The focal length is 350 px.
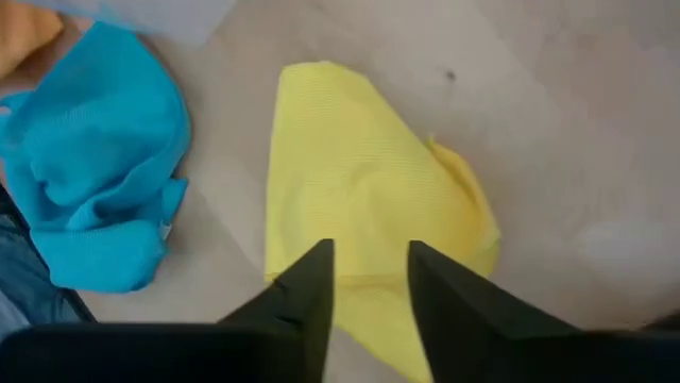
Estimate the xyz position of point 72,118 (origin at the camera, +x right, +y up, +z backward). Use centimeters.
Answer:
(-19.8, 5.5, -25.2)

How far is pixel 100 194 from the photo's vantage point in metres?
0.255

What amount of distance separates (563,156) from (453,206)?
0.075 meters

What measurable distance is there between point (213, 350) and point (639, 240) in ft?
0.794

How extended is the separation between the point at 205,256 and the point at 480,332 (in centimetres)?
25.8

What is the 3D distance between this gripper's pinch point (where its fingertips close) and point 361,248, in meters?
0.095

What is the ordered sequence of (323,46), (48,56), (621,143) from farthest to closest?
(48,56) > (323,46) > (621,143)

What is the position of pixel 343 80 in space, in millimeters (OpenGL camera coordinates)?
(1, 70, -216)

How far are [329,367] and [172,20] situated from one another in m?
0.288

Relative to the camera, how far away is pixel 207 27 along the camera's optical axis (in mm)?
251

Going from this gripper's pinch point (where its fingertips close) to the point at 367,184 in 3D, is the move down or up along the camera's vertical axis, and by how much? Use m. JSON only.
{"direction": "up", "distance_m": 0.023}

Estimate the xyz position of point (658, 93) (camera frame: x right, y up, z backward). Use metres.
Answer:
(0.170, 0.054, -0.184)

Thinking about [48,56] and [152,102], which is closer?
[152,102]

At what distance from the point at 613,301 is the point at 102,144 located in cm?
35.5

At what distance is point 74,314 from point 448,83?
0.401 metres

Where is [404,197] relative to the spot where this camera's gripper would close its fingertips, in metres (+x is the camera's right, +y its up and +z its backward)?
(0.025, 0.016, -0.086)

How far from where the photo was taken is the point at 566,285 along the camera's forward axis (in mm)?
208

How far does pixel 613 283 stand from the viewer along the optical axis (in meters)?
0.201

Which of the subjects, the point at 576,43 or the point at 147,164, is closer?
the point at 576,43

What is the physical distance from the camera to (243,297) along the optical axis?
0.903 ft

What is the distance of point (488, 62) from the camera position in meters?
0.205

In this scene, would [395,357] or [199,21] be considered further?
[199,21]

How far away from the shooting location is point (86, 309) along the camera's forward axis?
33.6cm

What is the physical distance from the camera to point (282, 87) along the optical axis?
22.6 centimetres

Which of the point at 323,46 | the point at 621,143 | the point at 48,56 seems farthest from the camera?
the point at 48,56

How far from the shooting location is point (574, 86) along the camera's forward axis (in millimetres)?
195

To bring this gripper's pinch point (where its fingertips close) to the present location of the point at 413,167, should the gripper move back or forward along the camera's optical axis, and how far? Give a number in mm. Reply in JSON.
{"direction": "forward", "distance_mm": 87}
